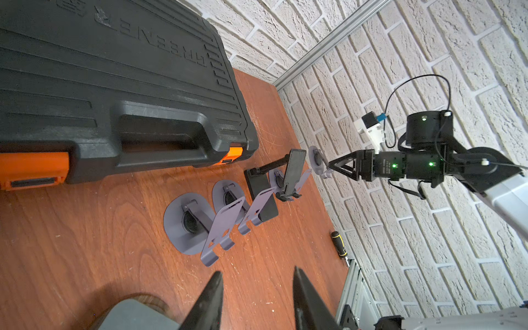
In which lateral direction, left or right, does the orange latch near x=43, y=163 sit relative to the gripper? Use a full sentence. Relative to the end effector, the orange latch near x=43, y=163 falls on the left.
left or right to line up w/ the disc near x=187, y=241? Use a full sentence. In this image, the disc near x=187, y=241 sits on the gripper's left.
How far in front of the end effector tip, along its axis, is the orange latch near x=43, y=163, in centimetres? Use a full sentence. For the fingertips to be even with the orange latch near x=43, y=163, the arm must advance 6.9cm.
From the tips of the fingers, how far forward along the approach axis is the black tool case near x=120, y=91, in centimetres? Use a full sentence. In the gripper's forward direction, the gap from the tips to the black tool case near x=120, y=91 measures 14.7cm.
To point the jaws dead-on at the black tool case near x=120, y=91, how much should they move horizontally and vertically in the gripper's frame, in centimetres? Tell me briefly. Move 14.7cm left and 7.0cm up.
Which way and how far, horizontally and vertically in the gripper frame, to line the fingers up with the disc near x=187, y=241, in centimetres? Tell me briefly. Shift 10.4cm left and 11.9cm down.
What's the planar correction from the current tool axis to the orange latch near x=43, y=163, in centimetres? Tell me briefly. It's 16.9cm left and 2.8cm up in the gripper's frame.
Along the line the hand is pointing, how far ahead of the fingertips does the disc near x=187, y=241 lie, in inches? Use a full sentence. Counting only the direction the gripper points, the disc near x=187, y=241 is ahead of the jaw tips by 5.3in.
